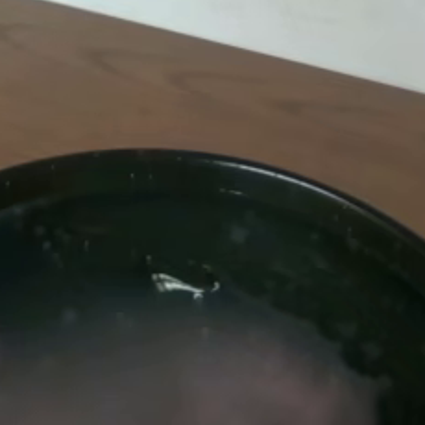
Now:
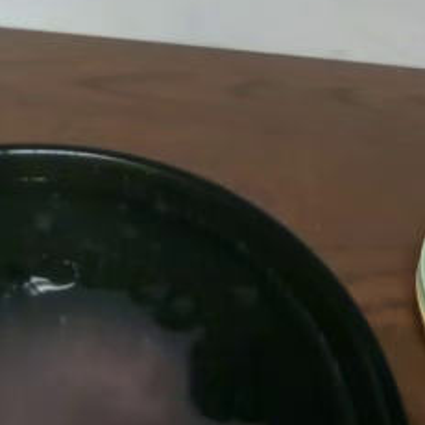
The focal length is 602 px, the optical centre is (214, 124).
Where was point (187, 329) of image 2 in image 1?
[374, 376]
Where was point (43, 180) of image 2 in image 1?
[241, 194]
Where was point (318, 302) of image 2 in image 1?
out of view
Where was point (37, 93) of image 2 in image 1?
[236, 108]
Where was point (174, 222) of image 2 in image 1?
[365, 262]
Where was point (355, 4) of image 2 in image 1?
out of view
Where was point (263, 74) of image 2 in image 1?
out of view
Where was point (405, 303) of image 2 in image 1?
out of view
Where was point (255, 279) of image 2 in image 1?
out of view
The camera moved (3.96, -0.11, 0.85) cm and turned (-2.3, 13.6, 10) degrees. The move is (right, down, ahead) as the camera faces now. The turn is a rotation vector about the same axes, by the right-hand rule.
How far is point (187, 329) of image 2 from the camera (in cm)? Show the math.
Match in image 1: (374, 376)
Lens distortion: small
With the camera's turn undone = (374, 376) rotated by (2.3, -13.6, -10) degrees = (264, 321)
Shift in x = 264 - 187 = 77 px
Pixels from centre = 264 - 214 = 50 px
Depth = (focal length * move right - pixels from centre * move ahead) / shift = (602 * 3.96 - 50 * 0.85) / 77 = (2383.92 - 42.5) / 77 = 2341.42 / 77 = 30.4 cm
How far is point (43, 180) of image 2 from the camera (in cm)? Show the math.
Match in image 1: (241, 194)
Lens distortion: small
With the camera's turn undone = (241, 194) rotated by (2.3, -13.6, -10) degrees = (107, 177)
Shift in x = 107 - 43 = 64 px
Pixels from centre = 107 - 214 = -107 px
Depth = (focal length * move right - pixels from centre * move ahead) / shift = (602 * 3.96 - (-107) * 0.85) / 64 = (2383.92 - (-90.95)) / 64 = 2474.87 / 64 = 38.7 cm
